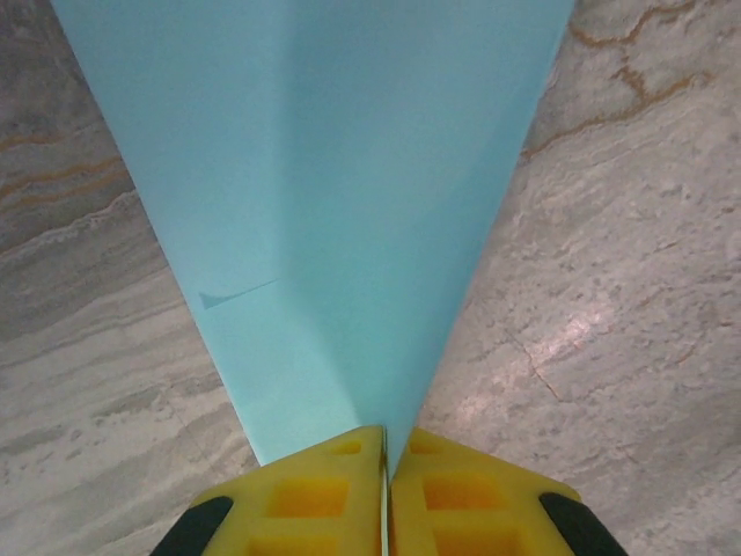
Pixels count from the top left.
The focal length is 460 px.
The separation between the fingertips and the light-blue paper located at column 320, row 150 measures 2.5 in.
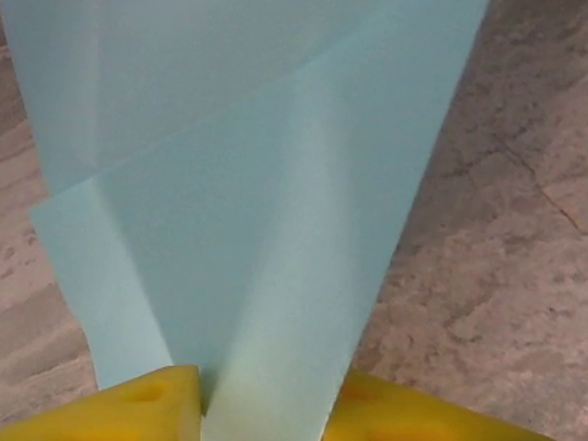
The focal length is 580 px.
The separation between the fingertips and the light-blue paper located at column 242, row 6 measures 2.7 in.
